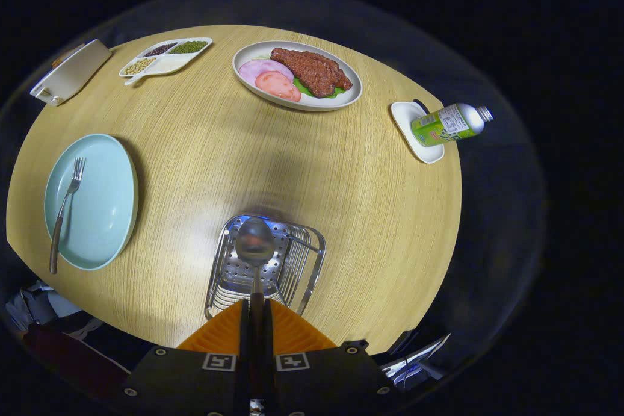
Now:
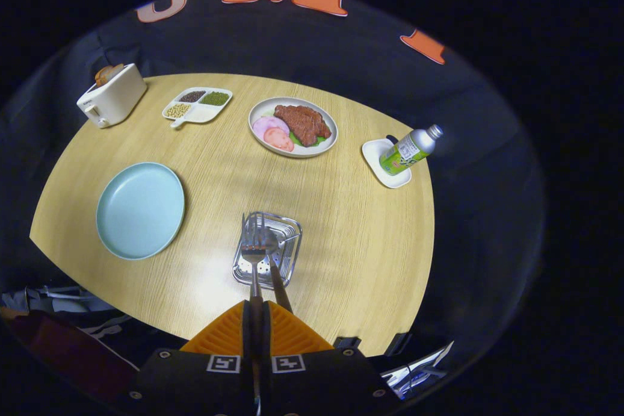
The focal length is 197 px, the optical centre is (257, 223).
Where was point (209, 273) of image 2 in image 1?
[185, 283]
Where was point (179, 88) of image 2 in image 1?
[146, 46]
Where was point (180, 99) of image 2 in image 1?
[144, 55]
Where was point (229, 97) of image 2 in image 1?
[208, 43]
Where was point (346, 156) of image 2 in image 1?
[372, 116]
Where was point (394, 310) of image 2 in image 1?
[407, 310]
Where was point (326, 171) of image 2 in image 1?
[347, 133]
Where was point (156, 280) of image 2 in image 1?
[124, 290]
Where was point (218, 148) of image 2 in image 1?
[187, 100]
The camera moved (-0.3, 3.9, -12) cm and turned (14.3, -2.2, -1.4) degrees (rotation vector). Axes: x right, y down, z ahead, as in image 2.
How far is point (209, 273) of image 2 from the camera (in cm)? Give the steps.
In image 1: (185, 283)
Lens distortion: too large to triangulate
Depth ~ 32.2 cm
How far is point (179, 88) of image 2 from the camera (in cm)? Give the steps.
In image 1: (146, 46)
Lens distortion: too large to triangulate
Depth ~ 42.1 cm
